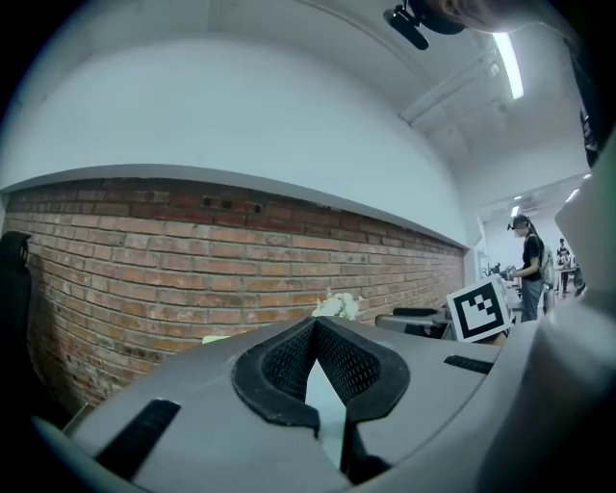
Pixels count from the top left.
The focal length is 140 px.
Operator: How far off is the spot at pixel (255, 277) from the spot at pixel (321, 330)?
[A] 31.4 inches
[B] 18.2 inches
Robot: [B] 18.2 inches
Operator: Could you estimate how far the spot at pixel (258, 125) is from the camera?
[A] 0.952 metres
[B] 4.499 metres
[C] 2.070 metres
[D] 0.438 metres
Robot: [D] 0.438 metres
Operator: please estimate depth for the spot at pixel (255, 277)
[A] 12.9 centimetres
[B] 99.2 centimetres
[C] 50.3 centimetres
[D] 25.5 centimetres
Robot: [C] 50.3 centimetres
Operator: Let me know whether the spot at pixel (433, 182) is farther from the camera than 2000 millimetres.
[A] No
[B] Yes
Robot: [A] No
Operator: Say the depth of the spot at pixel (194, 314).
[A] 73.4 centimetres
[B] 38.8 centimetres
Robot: [B] 38.8 centimetres
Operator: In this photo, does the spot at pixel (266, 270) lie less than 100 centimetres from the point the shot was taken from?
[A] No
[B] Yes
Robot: [B] Yes
